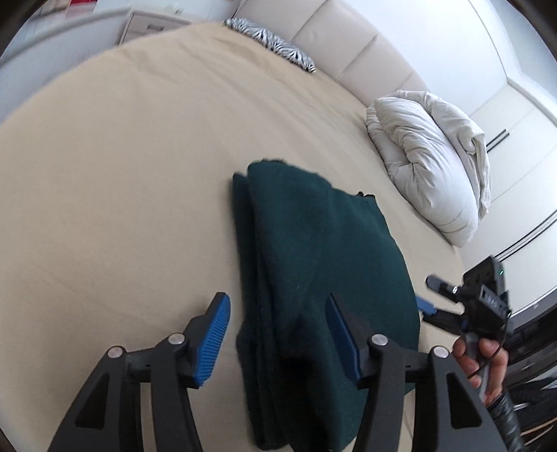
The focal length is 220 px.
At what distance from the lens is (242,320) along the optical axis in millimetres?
135

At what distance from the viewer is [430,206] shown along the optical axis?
1.821ft

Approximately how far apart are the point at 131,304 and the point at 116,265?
2.5 centimetres

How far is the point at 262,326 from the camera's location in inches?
5.06

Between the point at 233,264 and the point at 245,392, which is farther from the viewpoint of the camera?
the point at 233,264

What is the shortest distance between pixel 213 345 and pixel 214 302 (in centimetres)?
2.4

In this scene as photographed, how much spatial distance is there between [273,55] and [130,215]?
3.408ft

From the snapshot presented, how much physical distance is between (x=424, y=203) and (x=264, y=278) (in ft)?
2.049

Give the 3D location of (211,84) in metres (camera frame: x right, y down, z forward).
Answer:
(-0.105, -0.228, 0.288)

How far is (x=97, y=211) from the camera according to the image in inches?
4.33

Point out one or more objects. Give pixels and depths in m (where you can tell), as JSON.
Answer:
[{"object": "beige bed", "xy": [114, 170], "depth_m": 0.131}, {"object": "dark green folded garment", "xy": [312, 264], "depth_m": 0.159}, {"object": "padded headboard", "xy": [349, 44]}, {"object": "white bundled duvet", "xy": [431, 163], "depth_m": 0.516}, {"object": "zebra-striped pillow", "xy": [271, 41]}]

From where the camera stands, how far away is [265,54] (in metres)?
0.700

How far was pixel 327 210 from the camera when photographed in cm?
18.8

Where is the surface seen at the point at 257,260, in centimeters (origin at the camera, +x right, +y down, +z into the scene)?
(-1.6, 2.6, 16.4)

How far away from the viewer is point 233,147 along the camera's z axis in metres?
0.230

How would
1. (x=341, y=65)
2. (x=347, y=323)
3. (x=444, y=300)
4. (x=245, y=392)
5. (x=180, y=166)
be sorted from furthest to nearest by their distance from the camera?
(x=341, y=65), (x=444, y=300), (x=180, y=166), (x=245, y=392), (x=347, y=323)

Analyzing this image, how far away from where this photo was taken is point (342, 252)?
0.179 meters

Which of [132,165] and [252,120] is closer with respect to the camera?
[132,165]
